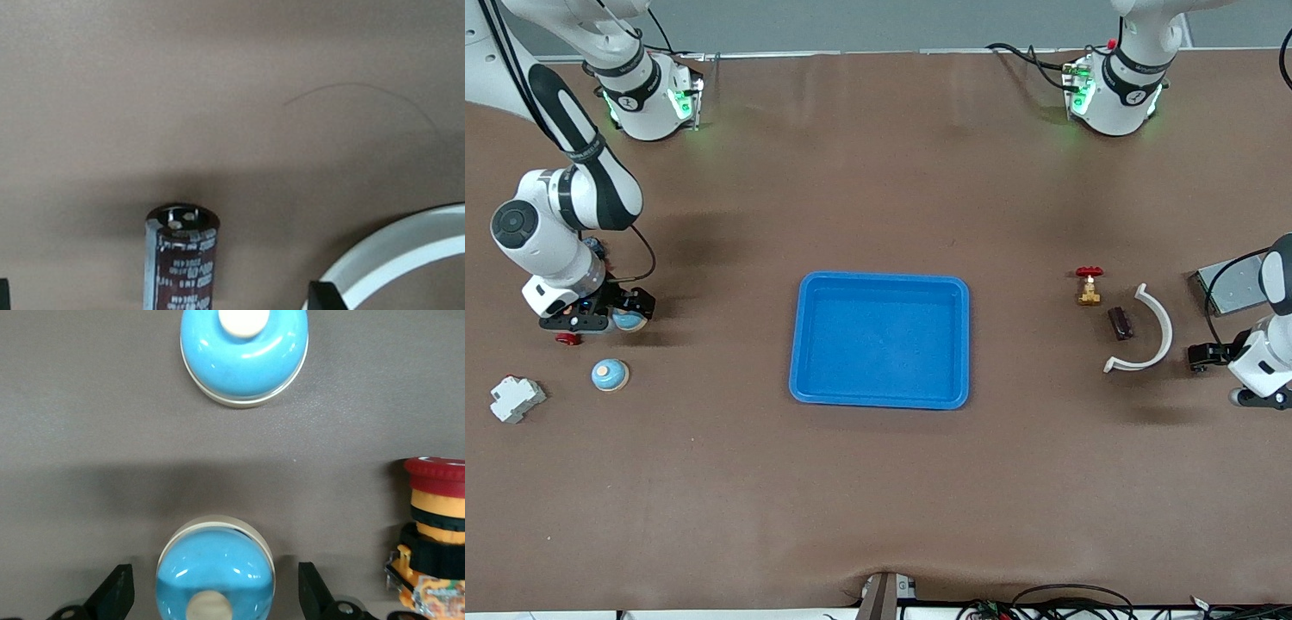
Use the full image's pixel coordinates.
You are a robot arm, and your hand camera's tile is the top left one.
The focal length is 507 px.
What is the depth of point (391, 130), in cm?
20.6
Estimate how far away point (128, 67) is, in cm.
20.6
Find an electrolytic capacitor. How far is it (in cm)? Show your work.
Pixel: (180, 271)
Endpoints: (144, 267), (214, 272)
Size in the image = sqrt((214 - 144)^2 + (272 - 267)^2) = 70 px
True size: about 2.8 cm
Depth = focal length * true size / size in the image = 507 * 2.8 / 70 = 20.3 cm
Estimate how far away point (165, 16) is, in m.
0.200
